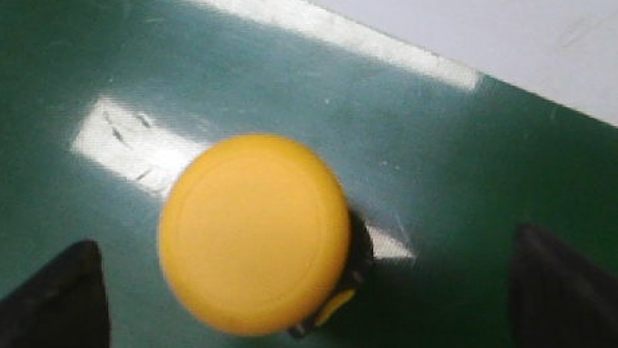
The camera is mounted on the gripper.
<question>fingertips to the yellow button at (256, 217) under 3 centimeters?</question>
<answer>Yes.</answer>
